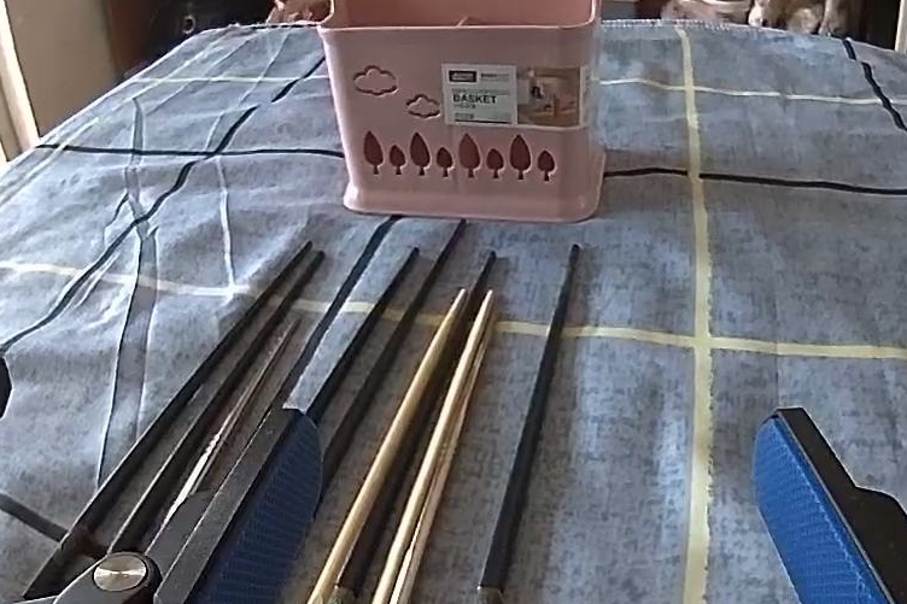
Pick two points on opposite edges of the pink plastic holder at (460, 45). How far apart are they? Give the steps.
Actual size ~ 14.3 cm
Edges: (329, 77), (596, 77)
Size in the image = 596 - 329 = 267 px
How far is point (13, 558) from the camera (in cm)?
20.8
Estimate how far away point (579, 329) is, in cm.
32.4
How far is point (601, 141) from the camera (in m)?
0.487
